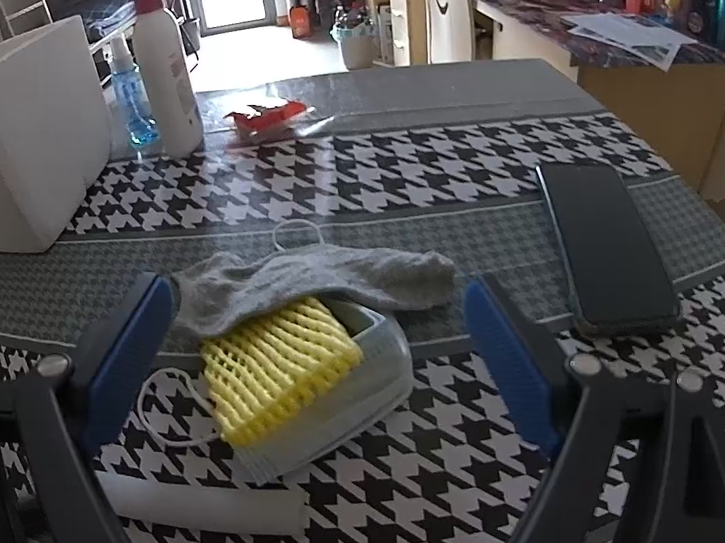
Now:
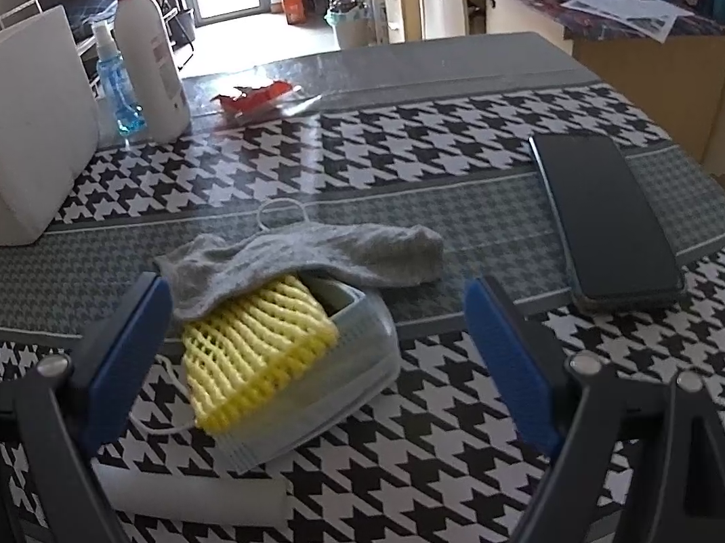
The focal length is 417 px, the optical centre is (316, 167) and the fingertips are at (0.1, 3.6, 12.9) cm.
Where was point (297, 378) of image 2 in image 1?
[320, 396]
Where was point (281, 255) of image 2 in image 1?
[302, 277]
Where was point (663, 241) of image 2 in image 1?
[661, 269]
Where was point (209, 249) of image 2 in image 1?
[227, 267]
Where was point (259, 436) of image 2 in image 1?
[278, 449]
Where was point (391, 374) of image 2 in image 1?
[404, 392]
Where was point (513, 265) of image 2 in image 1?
[518, 290]
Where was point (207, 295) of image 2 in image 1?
[227, 313]
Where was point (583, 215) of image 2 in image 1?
[585, 242]
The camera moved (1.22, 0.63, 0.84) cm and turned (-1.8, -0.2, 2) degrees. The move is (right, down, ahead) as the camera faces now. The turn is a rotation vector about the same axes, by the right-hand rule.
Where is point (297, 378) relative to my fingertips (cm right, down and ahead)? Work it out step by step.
Match in image 1: (320, 396)
Lens distortion: too large to triangulate
Depth ≈ 13.7 cm
Right of the camera ≈ -0.7 cm
Down from the camera ≈ 7.7 cm
Offset = (right, down, depth) - fingertips = (-0.7, 7.7, 13.7) - (0.1, 3.6, 12.9) = (-0.8, 4.1, 0.8) cm
Between the fingers? no
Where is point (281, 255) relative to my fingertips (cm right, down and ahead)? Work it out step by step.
Match in image 1: (302, 277)
Lens distortion: small
Without the rotation = (302, 277) rotated by (1.8, 0.2, -2) degrees = (307, 263)
Disparity in x = 307 - 281 = 26 px
Pixels from centre = 307 - 316 = -9 px
Depth = (focal length × move right - pixels from centre × move ahead) / disparity = (417 × 1.22 - (-9) × 0.84) / 26 = (508.74 - (-7.56)) / 26 = 516.3 / 26 = 19.9 cm
Right of the camera = (x - centre x) × depth / focal length = (281 - 316) × 19.9 / 417 = -1.7 cm
Down from the camera = (y - centre y) × depth / focal length = (255 - 167) × 19.9 / 417 = 4.2 cm
Offset = (right, down, depth) - fingertips = (-1.7, 4.2, 19.9) - (0.1, 3.6, 12.9) = (-1.8, 0.6, 7.0) cm
Between the fingers? no
